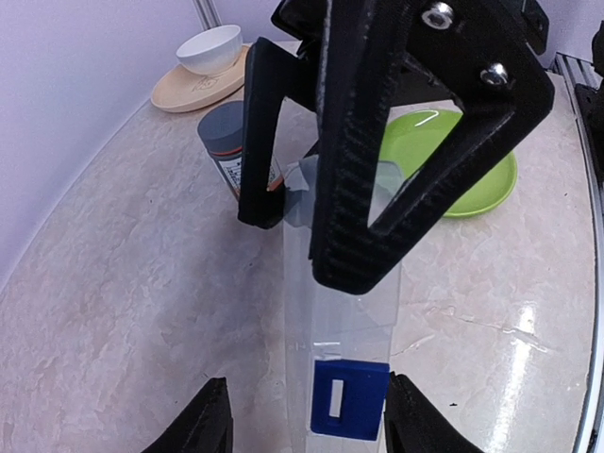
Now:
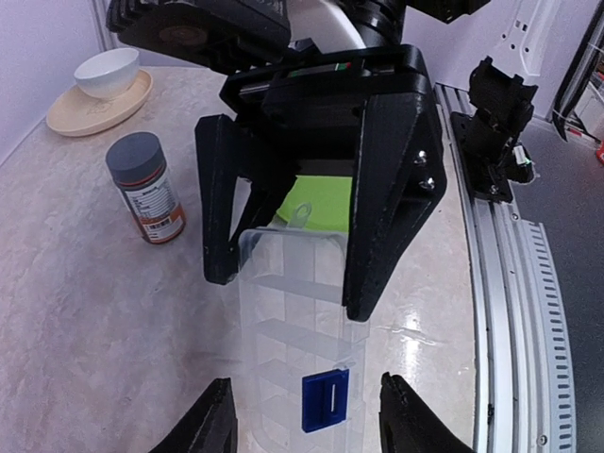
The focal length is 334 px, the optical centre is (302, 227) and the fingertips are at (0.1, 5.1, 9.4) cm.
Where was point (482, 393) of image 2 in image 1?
[588, 415]
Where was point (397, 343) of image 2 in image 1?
[506, 346]
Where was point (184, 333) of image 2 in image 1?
[274, 313]
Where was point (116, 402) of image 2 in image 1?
[193, 377]
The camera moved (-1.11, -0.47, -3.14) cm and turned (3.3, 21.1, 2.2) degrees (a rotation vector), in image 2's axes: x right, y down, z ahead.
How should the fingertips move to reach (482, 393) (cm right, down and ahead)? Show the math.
In image 1: (588, 415)
Lens distortion: too large to triangulate
Depth ≈ 24.9 cm
Right of the camera ≈ 16.5 cm
Down from the camera ≈ 15.2 cm
Offset = (right, down, depth) − fingertips = (16.5, 15.2, 24.9) − (0.1, 5.1, 9.4) = (16.4, 10.1, 15.5) cm
Between the fingers? no
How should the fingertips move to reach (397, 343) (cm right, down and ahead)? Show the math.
In image 1: (506, 346)
Lens distortion: too large to triangulate
Depth ≈ 27.9 cm
Right of the camera ≈ 8.5 cm
Down from the camera ≈ 10.5 cm
Offset = (right, down, depth) − fingertips = (8.5, 10.5, 27.9) − (0.1, 5.1, 9.4) = (8.4, 5.4, 18.5) cm
Between the fingers? no
